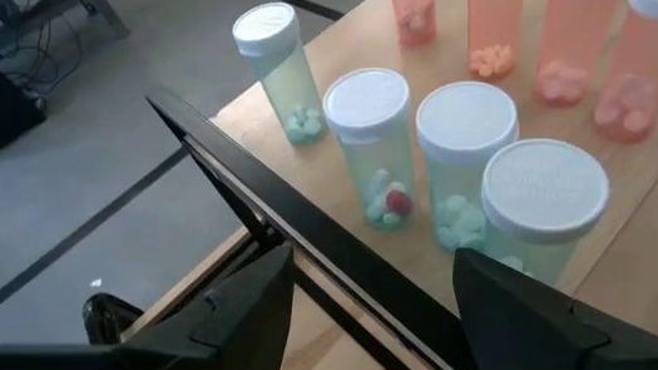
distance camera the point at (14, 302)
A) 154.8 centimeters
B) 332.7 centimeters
A)
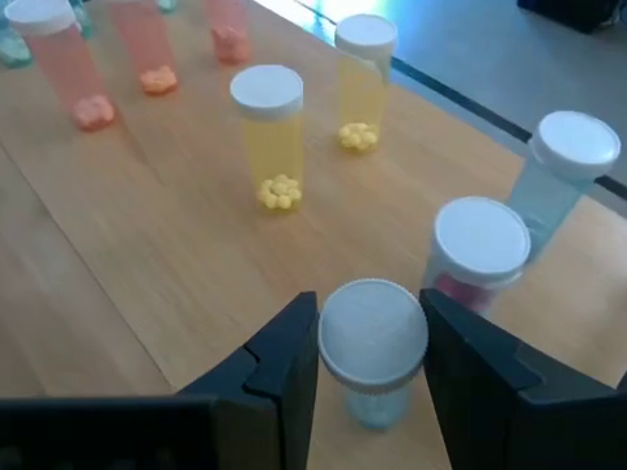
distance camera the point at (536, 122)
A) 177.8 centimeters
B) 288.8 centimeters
A)
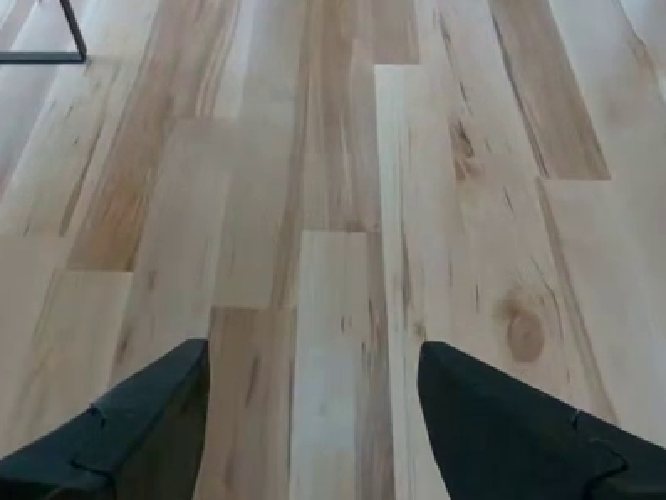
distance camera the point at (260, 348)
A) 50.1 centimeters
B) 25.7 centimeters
B)
